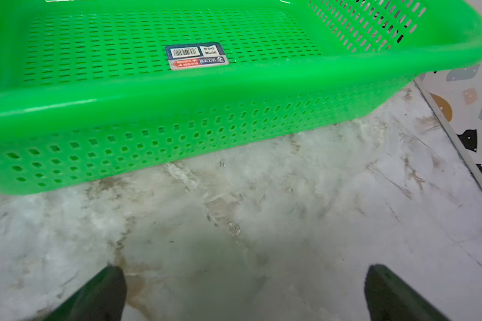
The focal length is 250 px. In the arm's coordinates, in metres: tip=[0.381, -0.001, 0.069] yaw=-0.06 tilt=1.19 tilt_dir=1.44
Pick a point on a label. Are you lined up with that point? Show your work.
Label: at (192, 55)
Where the gripper would land, going straight down: (230, 306)
Error right in the picture ≈ -0.047 m
Error up in the picture ≈ 0.188 m
Picture right, in the arm's axes = (cos(yaw), sin(yaw)) = (cos(-0.06), sin(-0.06)) = (0.998, -0.060)
Picture up, in the arm's axes = (-sin(yaw), cos(yaw)) = (0.060, 0.998)
Move = error right × picture right + error up × picture up = -0.047 × (0.998, -0.060) + 0.188 × (0.060, 0.998) = (-0.036, 0.190) m
Goal = tip + move = (0.381, -0.001) + (-0.036, 0.190) = (0.345, 0.189) m
Distance to move = √((-0.036)² + 0.190²) = 0.193 m
Lined up (within 0.02 m)? 0.193 ≥ 0.02, so no
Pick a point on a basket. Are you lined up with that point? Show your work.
Basket: at (44, 6)
Where the gripper would land, going straight down: (230, 306)
Error right in the picture ≈ -0.196 m
Error up in the picture ≈ 0.224 m
Picture right, in the arm's axes = (cos(yaw), sin(yaw)) = (cos(-0.06), sin(-0.06)) = (0.998, -0.060)
Picture up, in the arm's axes = (-sin(yaw), cos(yaw)) = (0.060, 0.998)
Move = error right × picture right + error up × picture up = -0.196 × (0.998, -0.060) + 0.224 × (0.060, 0.998) = (-0.182, 0.235) m
Goal = tip + move = (0.381, -0.001) + (-0.182, 0.235) = (0.199, 0.234) m
Distance to move = √((-0.182)² + 0.235²) = 0.297 m
Lined up (within 0.02 m)? 0.297 ≥ 0.02, so no
